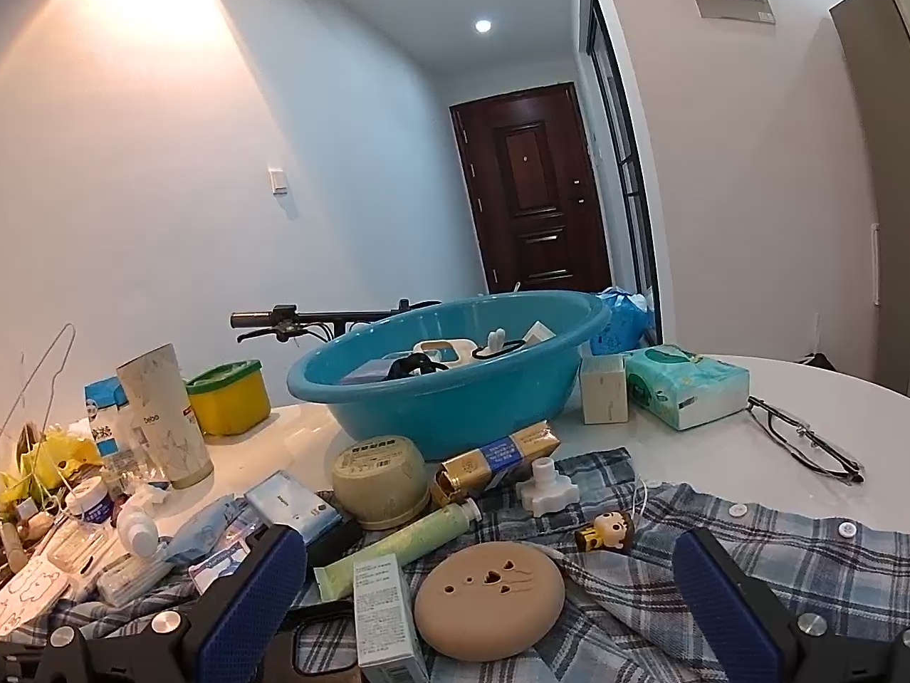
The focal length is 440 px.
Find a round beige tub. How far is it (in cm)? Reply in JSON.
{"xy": [382, 477], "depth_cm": 29.3}
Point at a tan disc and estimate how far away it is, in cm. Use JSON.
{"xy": [489, 598], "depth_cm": 21.2}
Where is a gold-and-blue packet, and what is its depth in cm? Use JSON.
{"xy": [495, 461], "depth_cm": 28.3}
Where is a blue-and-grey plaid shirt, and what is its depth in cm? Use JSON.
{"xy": [644, 637], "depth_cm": 17.9}
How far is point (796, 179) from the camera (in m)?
1.133
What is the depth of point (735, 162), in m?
1.175
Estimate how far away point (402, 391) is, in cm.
31.0
